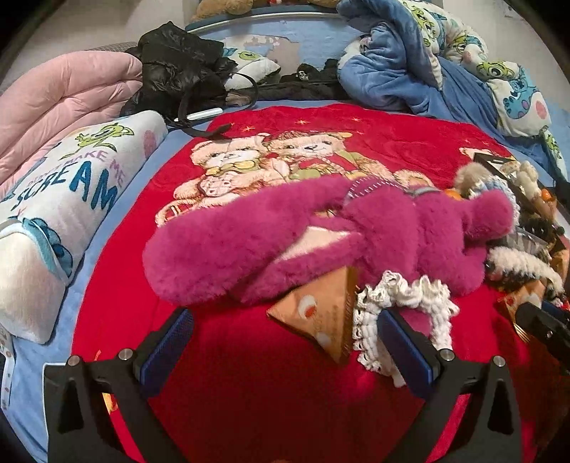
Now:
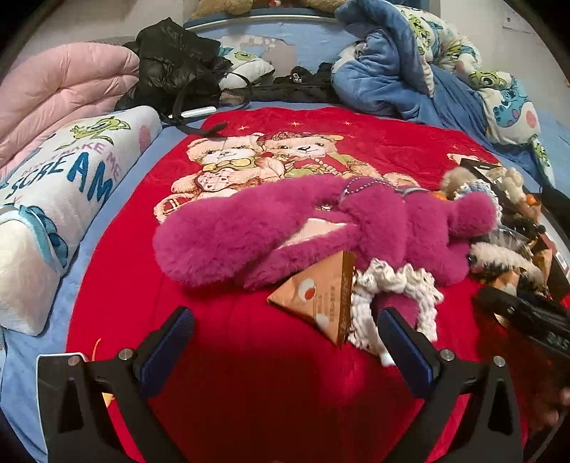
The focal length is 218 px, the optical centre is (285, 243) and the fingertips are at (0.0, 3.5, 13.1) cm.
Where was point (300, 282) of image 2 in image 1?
[300, 298]
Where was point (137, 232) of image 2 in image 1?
[139, 239]
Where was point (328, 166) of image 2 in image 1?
[335, 165]
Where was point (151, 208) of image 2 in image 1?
[153, 215]
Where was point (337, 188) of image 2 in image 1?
[340, 191]
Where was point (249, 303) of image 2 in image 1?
[248, 317]
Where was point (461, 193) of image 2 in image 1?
[476, 192]
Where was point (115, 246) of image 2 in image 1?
[117, 256]
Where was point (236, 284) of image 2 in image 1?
[234, 298]
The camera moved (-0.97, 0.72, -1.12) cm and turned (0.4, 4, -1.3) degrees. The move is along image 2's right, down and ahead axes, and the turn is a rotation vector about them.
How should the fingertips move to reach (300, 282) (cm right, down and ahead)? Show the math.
In image 1: (300, 298)
Lens distortion: small
With the camera's turn undone = (300, 298) rotated by (-0.4, -4, 1.3) degrees = (284, 300)
Disparity in y = 300 - 282 = 18 px
Pixels from centre = 300 - 243 = 57 px
Depth = (focal length * move down - pixels from centre * move ahead) / disparity = (218 * 0.72 - 57 * (-1.12)) / 18 = (156.96 - (-63.84)) / 18 = 220.8 / 18 = 12.3 cm
Right of the camera = (x - centre x) * depth / focal length = (300 - 285) * 12.3 / 218 = 0.8 cm
Down from the camera = (y - centre y) * depth / focal length = (282 - 243) * 12.3 / 218 = 2.2 cm
Offset = (right, down, depth) - fingertips = (0.8, 2.2, 12.3) - (0.0, 3.5, 13.1) = (0.8, -1.3, -0.8) cm
Between the fingers? maybe
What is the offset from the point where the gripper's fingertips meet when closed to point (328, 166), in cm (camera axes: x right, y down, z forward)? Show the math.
In image 1: (335, 165)
Lens distortion: small
With the camera's turn undone = (335, 165) rotated by (-0.4, -4, 1.3) degrees = (321, 169)
Disparity in x = 321 - 328 = -7 px, too small to triangulate
Depth ≈ 28.5 cm
Right of the camera ≈ 5.9 cm
Down from the camera ≈ -10.6 cm
Offset = (right, down, depth) - fingertips = (5.9, -10.6, 28.5) - (0.0, 3.5, 13.1) = (5.9, -14.1, 15.4) cm
Between the fingers? no
